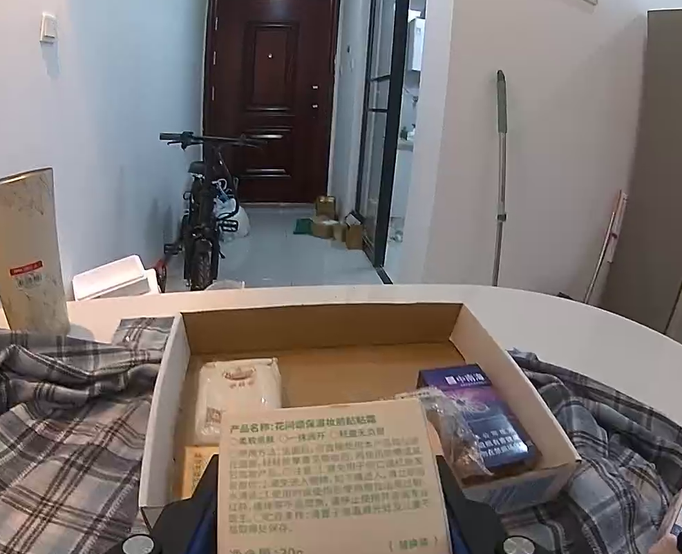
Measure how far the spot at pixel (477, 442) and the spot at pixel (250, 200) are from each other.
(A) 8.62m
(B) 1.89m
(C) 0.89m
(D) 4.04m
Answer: D
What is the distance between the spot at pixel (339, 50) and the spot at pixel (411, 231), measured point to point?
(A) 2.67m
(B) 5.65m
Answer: A
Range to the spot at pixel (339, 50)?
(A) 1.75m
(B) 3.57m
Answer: B
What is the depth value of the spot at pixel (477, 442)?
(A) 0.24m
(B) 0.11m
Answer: A
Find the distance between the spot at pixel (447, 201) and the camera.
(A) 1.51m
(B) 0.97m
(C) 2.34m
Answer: A
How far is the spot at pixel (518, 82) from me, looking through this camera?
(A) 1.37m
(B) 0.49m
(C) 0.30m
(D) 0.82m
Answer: A
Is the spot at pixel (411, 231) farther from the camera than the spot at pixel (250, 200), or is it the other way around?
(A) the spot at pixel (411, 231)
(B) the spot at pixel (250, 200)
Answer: B
